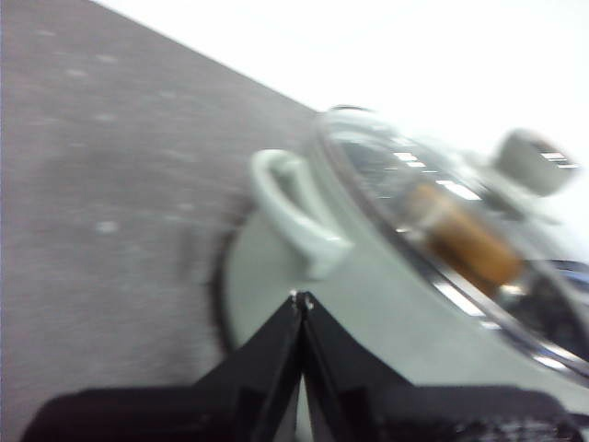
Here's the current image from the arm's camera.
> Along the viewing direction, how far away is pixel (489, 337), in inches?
6.7 inches
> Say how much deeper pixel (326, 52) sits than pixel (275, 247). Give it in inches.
21.0 inches
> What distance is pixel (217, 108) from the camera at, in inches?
22.2 inches
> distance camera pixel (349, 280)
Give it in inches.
7.5 inches
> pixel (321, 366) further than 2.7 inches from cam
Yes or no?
yes
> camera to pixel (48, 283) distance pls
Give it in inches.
9.4 inches
